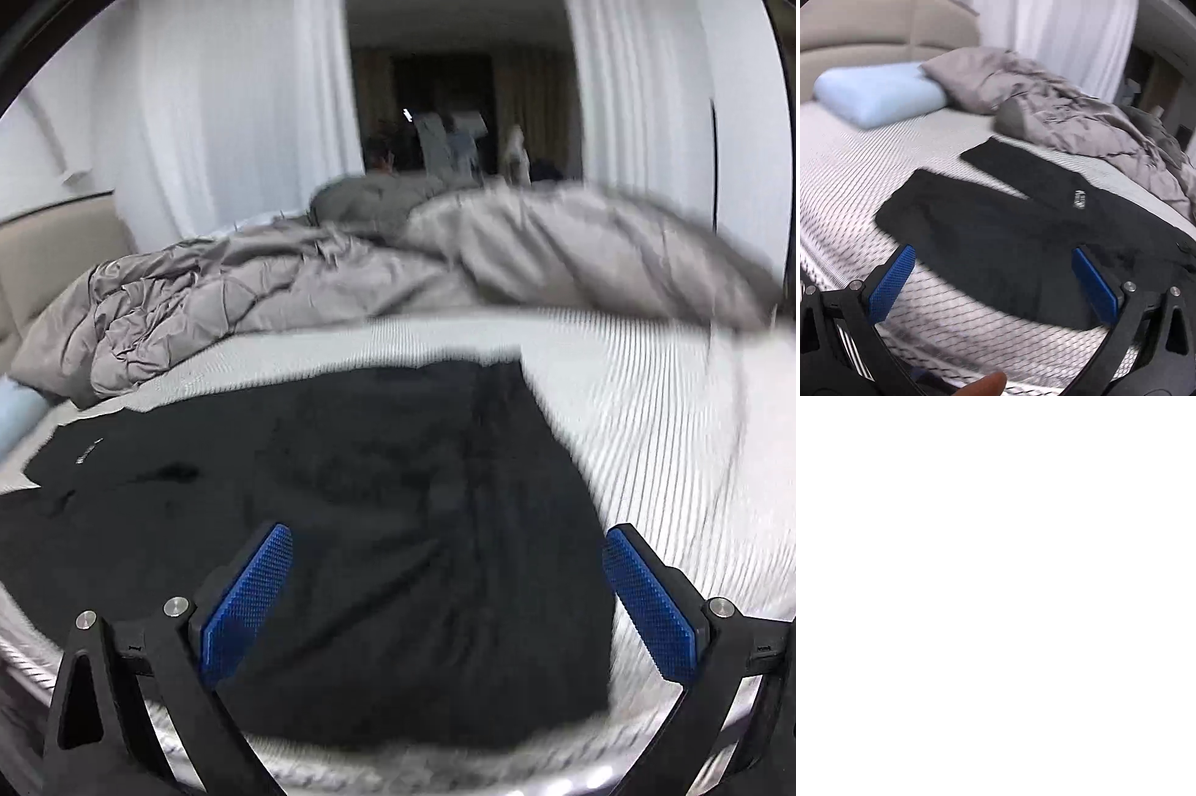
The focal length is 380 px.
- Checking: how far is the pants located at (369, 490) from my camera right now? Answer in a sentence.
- Judging by eye, the pants located at (369, 490) are 27 centimetres from the camera.
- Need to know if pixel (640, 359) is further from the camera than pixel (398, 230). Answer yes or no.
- no
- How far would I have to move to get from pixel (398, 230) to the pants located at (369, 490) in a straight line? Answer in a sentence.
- Taking depth into account, pixel (398, 230) and the pants located at (369, 490) are 56 centimetres apart.
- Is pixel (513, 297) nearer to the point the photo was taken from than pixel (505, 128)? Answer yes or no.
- yes
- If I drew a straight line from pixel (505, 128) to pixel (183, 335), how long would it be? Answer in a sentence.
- Pixel (505, 128) and pixel (183, 335) sit about 391 centimetres from each other.
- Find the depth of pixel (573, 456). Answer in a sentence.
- The image puts pixel (573, 456) at a depth of 26 centimetres.
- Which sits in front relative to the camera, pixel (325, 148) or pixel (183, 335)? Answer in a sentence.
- Between pixel (325, 148) and pixel (183, 335), the one more in the foreground is pixel (183, 335).
